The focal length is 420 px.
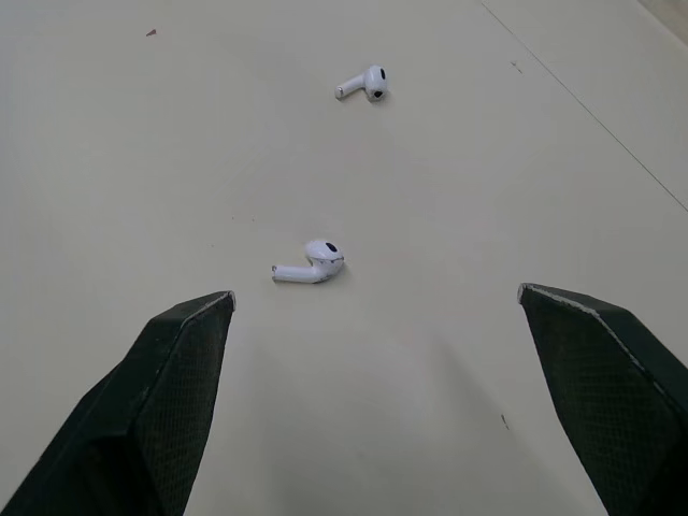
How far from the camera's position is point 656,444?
59 millimetres

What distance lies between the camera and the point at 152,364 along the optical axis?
65 mm

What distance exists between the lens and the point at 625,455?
0.214 ft

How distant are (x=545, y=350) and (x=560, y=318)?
11mm

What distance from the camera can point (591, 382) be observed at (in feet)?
0.24

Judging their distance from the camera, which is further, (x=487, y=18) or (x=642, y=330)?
(x=487, y=18)

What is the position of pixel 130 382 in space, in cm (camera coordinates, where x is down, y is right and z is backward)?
(1.8, -3.2, -6.2)

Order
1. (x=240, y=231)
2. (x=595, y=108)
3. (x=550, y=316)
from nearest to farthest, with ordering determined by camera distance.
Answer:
(x=550, y=316), (x=240, y=231), (x=595, y=108)

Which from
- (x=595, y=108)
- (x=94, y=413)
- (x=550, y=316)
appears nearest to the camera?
(x=94, y=413)

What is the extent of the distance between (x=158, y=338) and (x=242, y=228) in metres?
0.12

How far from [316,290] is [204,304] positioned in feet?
0.32

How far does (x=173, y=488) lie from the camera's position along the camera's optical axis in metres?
0.07

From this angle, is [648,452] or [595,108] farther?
[595,108]

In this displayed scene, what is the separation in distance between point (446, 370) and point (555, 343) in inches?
3.64

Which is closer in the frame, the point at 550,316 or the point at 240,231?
the point at 550,316

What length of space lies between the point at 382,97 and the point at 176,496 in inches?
8.67

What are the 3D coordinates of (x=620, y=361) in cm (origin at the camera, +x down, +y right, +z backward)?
(1.6, 4.3, -6.6)

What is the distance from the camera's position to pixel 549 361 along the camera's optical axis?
0.293 feet

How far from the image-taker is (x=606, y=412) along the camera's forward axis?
0.07 m

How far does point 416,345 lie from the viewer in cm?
18.0

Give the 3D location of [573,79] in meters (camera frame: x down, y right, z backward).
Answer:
(-0.125, 0.157, -0.289)

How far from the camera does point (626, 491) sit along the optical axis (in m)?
0.07
